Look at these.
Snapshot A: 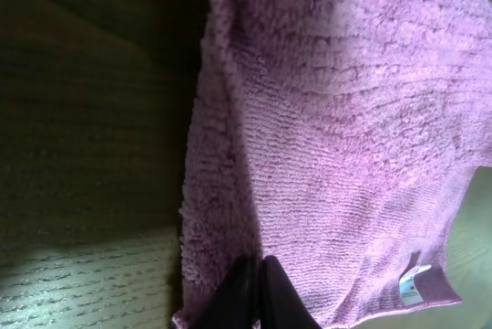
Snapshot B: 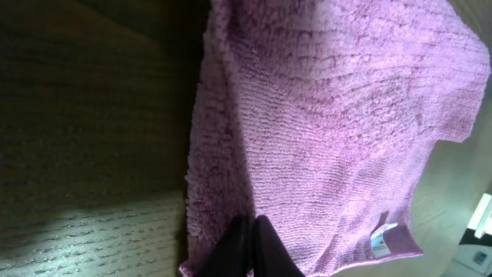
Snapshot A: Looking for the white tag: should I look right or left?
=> right
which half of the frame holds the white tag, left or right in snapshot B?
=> right
